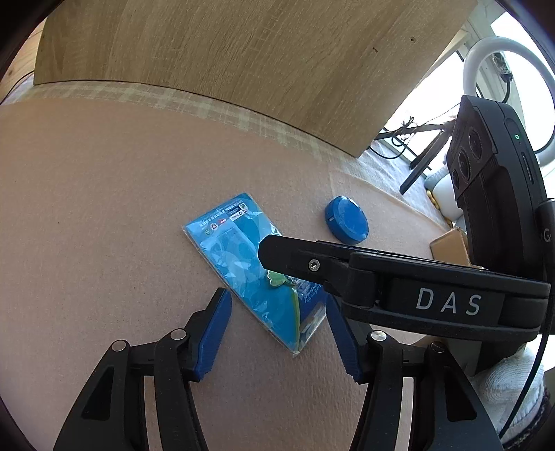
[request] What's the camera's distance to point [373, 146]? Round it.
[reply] 36 cm
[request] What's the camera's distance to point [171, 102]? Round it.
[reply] 17 cm
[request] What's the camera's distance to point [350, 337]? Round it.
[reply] 7 cm
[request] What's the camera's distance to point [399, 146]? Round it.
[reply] 42 cm
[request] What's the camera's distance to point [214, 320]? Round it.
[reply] 9 cm
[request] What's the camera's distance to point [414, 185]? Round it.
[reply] 41 cm
